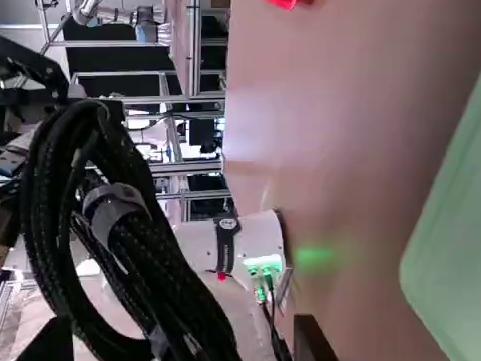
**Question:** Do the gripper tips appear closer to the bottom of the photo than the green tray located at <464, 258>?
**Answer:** yes

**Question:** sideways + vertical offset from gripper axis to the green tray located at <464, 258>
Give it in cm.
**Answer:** 25.1cm right and 4.1cm down

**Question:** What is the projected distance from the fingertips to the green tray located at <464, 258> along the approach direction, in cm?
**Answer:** 20.5cm

